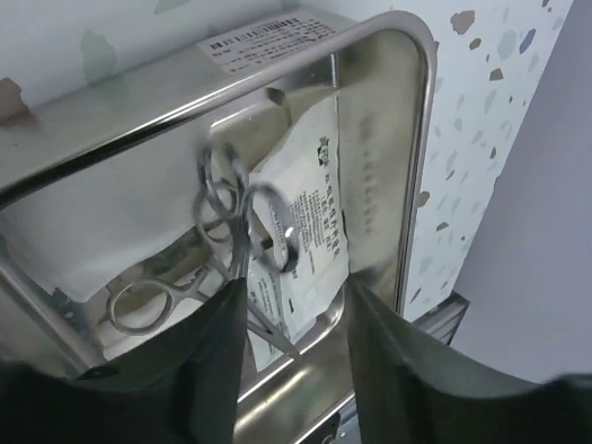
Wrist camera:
### How far is the point at (250, 397) from where the picture was taken? Answer in centimetres. Answer in a sentence.
The z-distance from the camera to the point at (250, 397) is 29.2 cm.

### How far is the point at (309, 51) from where the picture was taken? Answer in centimetres. Answer in a sentence.
The z-distance from the camera to the point at (309, 51) is 11.6 cm.

### How far is the point at (226, 389) from where the picture was taken? Answer in centimetres. Answer in a sentence.
The z-distance from the camera to the point at (226, 389) is 9.6 cm.

### How far is the point at (390, 372) from where the picture was taken? Answer in centimetres. Answer in a sentence.
The z-distance from the camera to the point at (390, 372) is 7.4 cm.

### How far is the point at (559, 313) from where the picture was taken? Answer in centimetres. Answer in a sentence.
The z-distance from the camera to the point at (559, 313) is 41.4 cm.

### How far is the point at (288, 157) from where the picture was taken? Answer in centimetres. Answer in a sentence.
The z-distance from the camera to the point at (288, 157) is 18.2 cm.

### Checking: how far is the point at (263, 275) from my camera right now? Answer in centimetres. Answer in a sentence.
The depth of the point at (263, 275) is 21.2 cm.

### What's the straight distance from the point at (250, 397) over to the point at (263, 275)? Answer in centimetres. Answer in a sentence.
The distance of the point at (250, 397) from the point at (263, 275) is about 12.3 cm.

